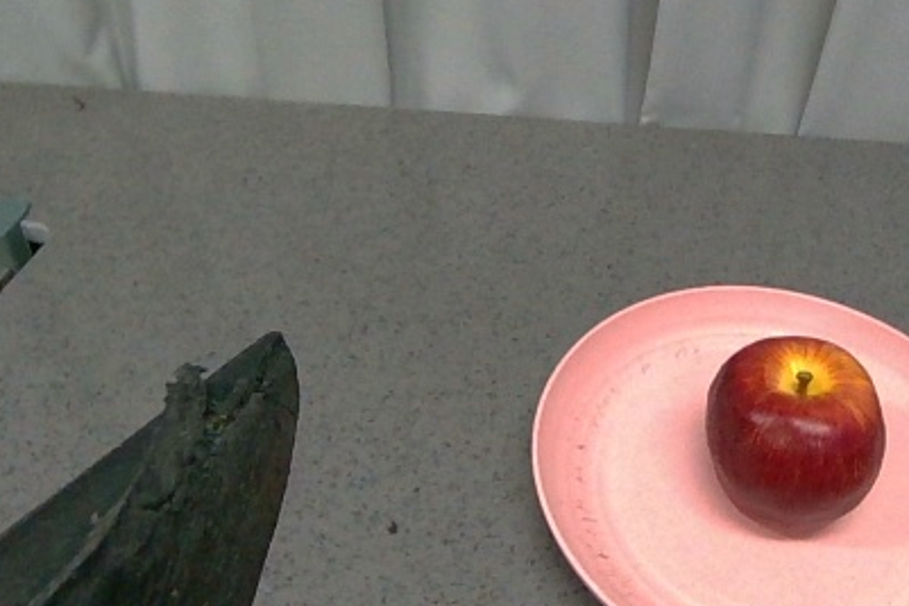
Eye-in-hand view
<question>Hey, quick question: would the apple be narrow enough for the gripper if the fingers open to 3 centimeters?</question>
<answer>No</answer>
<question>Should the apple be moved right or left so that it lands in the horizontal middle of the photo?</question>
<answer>Left</answer>
